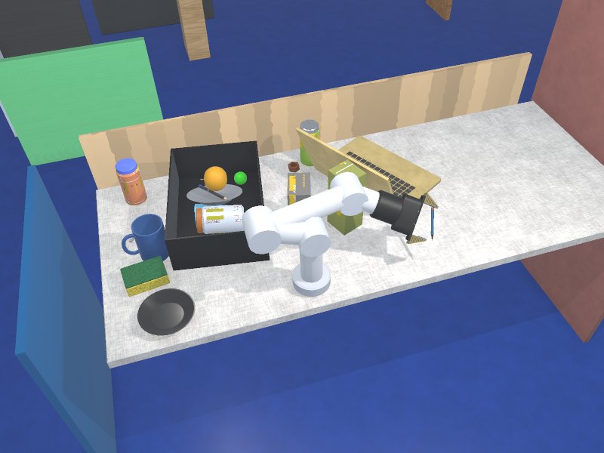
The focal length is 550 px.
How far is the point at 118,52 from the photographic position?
8.393ft

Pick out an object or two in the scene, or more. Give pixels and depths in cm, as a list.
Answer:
- jar [220,219]: 146.0 cm
- sponge [144,275]: 142.2 cm
- plate [166,312]: 138.6 cm

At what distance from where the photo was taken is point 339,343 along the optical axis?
6.777ft

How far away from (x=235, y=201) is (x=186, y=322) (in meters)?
0.451

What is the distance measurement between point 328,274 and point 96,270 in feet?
4.302

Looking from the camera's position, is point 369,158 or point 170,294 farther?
point 369,158

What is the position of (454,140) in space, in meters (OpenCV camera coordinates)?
(0.511, -0.288, 1.857)

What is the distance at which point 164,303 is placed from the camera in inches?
55.29

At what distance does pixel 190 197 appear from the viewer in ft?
5.126

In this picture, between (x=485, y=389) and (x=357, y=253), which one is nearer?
(x=357, y=253)

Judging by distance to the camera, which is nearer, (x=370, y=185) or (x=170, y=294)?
(x=170, y=294)

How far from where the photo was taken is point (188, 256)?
145.3 centimetres

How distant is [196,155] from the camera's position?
1.689 meters

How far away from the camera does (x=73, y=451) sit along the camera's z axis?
180.0cm

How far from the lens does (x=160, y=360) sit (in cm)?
203.0

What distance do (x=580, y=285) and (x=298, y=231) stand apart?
49.42 inches

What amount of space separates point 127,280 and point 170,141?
56.3 centimetres

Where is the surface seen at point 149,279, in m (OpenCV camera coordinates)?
(-0.391, 0.136, 1.414)
